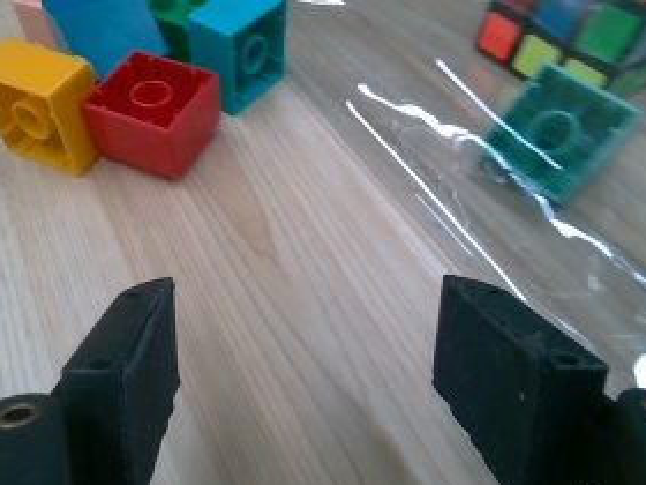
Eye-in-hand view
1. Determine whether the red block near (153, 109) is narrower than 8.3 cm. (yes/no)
yes
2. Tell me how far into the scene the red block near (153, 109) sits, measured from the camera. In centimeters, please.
15.4 cm
